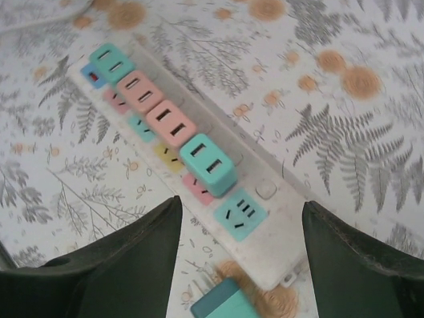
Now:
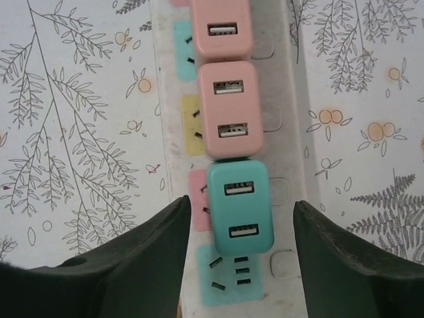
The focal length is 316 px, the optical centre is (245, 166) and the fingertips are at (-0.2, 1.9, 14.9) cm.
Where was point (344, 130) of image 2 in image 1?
[253, 111]
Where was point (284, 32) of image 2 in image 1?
[185, 90]
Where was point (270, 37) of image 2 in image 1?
[177, 95]
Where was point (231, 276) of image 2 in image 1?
[242, 215]
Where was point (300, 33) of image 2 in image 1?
[195, 85]
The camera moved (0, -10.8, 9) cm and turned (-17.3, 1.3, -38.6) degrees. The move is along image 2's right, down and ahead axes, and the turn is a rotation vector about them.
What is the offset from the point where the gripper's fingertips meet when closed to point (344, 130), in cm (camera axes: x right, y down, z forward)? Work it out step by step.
Match in image 1: (253, 111)
Lens distortion: small
Corrected for the turn = (253, 111) rotated by (17.3, -1.3, 38.6) degrees = (316, 29)
Disparity in y = 29 - 130 = -101 px
Pixels from centre = 29 - 166 = -137 px
Depth = (focal length * move down - pixels from centre * move ahead) / disparity = (316 * (-10.8) - (-137) * 9) / (-101) = (-3412.8 - (-1233)) / (-101) = -2179.8 / (-101) = 21.6 cm
Right of the camera = (x - centre x) * depth / focal length = (344 - 245) * 21.6 / 316 = 6.8 cm
Down from the camera = (y - centre y) * depth / focal length = (130 - 166) * 21.6 / 316 = -2.5 cm
From the fingertips = (right, down, depth) - fingertips = (6.8, -2.5, 21.6) - (-0.2, 1.9, 14.9) = (7.0, -4.4, 6.7) cm
Between the fingers? no
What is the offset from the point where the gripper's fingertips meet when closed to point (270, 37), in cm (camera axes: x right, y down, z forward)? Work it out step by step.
Match in image 1: (177, 95)
Lens distortion: small
Corrected for the turn = (177, 95) rotated by (17.3, -1.3, 38.6) degrees = (262, -45)
Disparity in y = -45 - 37 = -82 px
Pixels from centre = -45 - 166 = -211 px
Depth = (focal length * move down - pixels from centre * move ahead) / disparity = (316 * (-10.8) - (-211) * 9) / (-82) = (-3412.8 - (-1899)) / (-82) = -1513.8 / (-82) = 18.5 cm
Right of the camera = (x - centre x) * depth / focal length = (270 - 245) * 18.5 / 316 = 1.5 cm
Down from the camera = (y - centre y) * depth / focal length = (37 - 166) * 18.5 / 316 = -7.6 cm
From the fingertips = (right, down, depth) - fingertips = (1.5, -7.6, 18.5) - (-0.2, 1.9, 14.9) = (1.7, -9.5, 3.6) cm
Between the fingers? no
